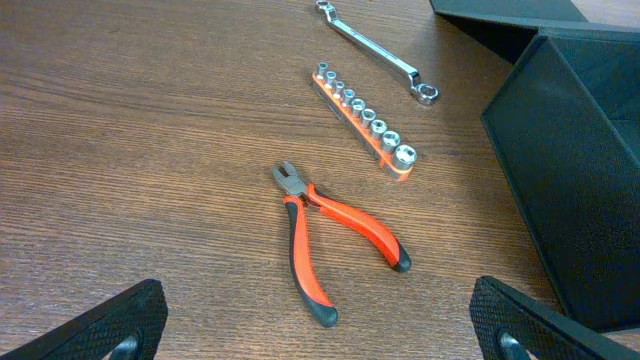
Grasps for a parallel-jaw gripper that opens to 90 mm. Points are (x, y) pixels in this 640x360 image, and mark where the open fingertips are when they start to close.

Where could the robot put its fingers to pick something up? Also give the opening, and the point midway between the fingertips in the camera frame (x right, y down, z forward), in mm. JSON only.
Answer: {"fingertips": [[331, 143], [390, 119]], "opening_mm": 58, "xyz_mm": [33, -40, 258]}

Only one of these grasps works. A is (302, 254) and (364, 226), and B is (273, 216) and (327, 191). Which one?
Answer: B

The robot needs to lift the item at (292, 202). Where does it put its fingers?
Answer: [[276, 262], [386, 220]]

